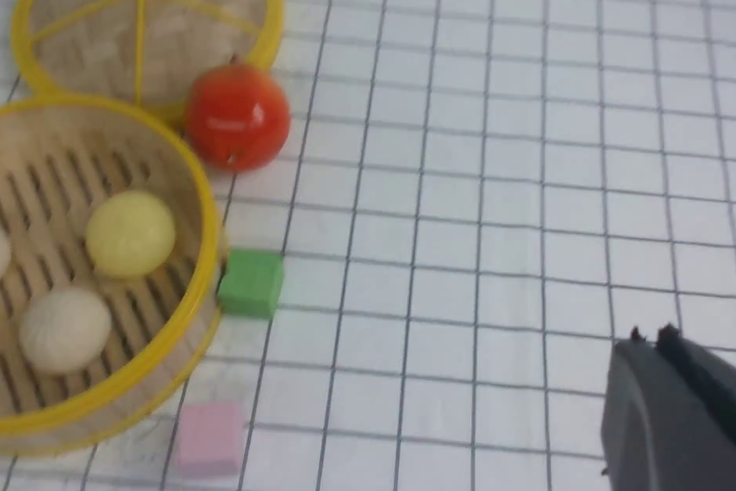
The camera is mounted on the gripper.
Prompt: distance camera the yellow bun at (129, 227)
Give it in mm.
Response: Looks like 464 millimeters.

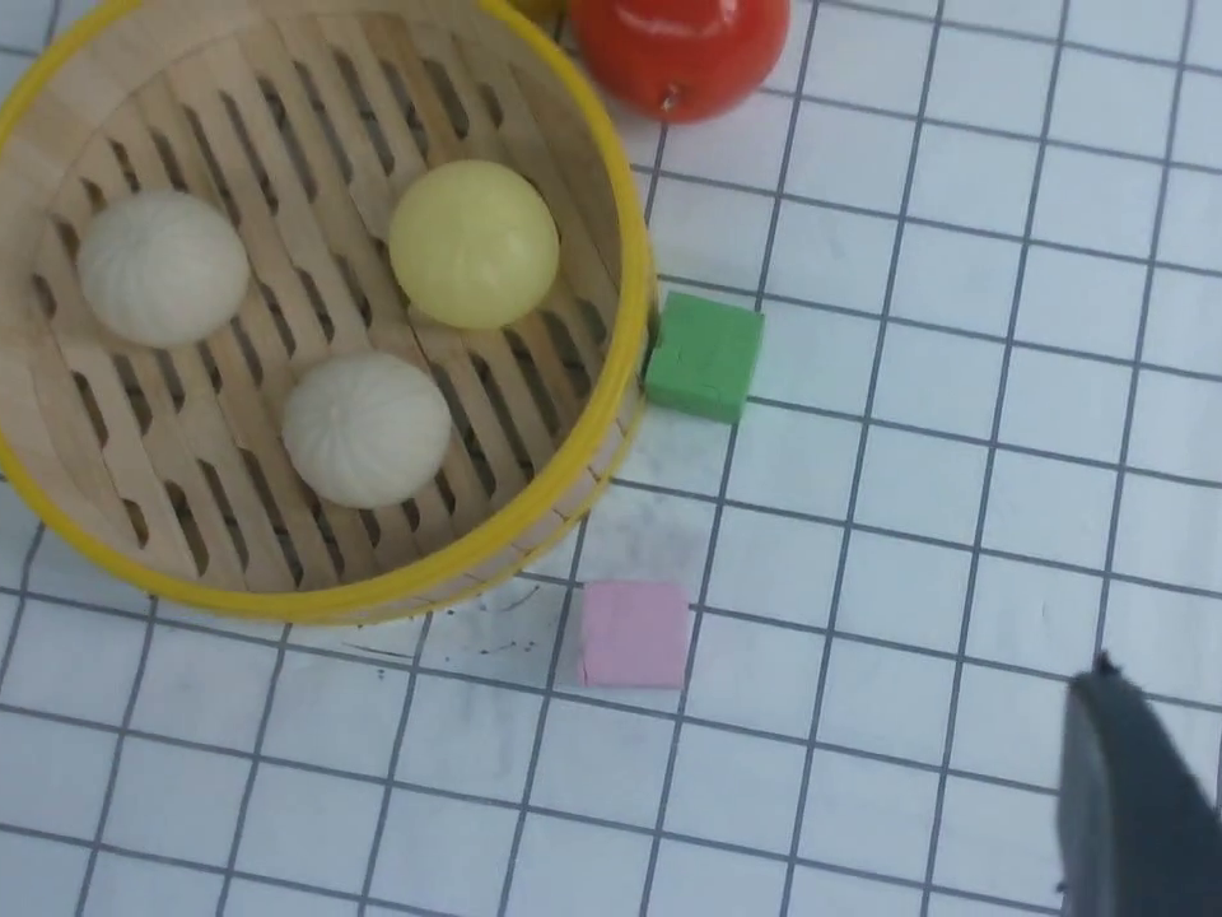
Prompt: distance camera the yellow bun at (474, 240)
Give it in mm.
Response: Looks like 381 millimeters.

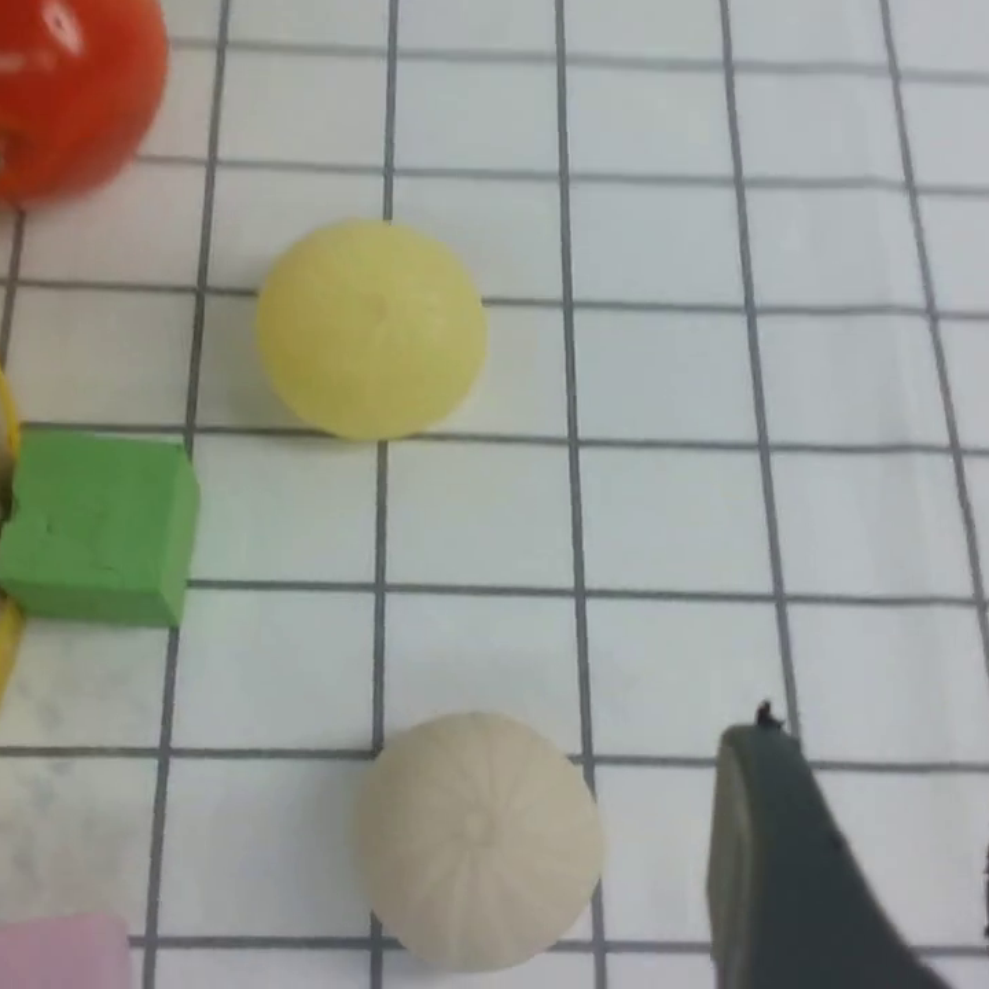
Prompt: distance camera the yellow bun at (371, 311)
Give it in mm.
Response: Looks like 286 millimeters.

